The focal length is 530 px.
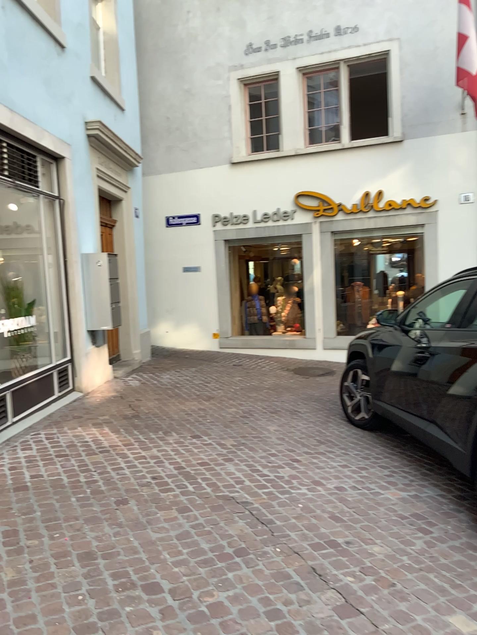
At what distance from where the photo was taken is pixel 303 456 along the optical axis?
427cm

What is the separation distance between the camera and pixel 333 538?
289 cm

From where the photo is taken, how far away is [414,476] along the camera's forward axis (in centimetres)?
400

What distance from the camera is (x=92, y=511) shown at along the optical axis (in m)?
3.06

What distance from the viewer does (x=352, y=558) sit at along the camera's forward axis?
2688mm

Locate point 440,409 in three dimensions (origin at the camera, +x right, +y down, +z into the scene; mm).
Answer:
(1432, 671, 3768)

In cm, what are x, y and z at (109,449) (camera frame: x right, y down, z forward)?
(-103, 106, 417)

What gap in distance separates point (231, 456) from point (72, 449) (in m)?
1.25

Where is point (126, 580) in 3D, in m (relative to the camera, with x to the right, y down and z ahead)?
(-0.51, 1.20, 2.38)

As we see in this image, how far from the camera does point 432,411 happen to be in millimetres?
3848

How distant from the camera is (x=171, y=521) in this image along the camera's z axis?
2.98 m

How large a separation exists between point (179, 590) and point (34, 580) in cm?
65

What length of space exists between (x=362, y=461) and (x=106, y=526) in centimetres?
219

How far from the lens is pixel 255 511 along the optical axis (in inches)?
125

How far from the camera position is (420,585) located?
2.48 metres
